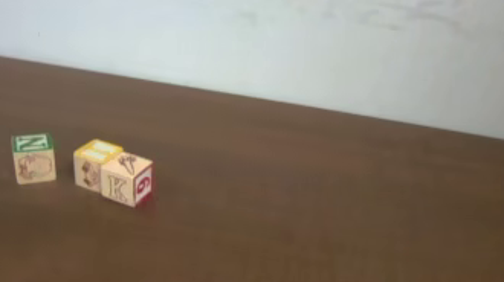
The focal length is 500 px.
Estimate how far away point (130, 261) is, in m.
0.346
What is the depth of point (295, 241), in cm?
39.3
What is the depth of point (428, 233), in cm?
42.7
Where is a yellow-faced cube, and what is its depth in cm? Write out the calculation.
Pixel: (95, 151)
Edges: (79, 185), (104, 141)
Size in pixels = √((104 - 79)² + (185 - 141)²) = 51 px
Real size ≈ 4.2 cm
Distance = focal length × real size / size in pixels = 500 × 4.2 / 51 = 41.2 cm
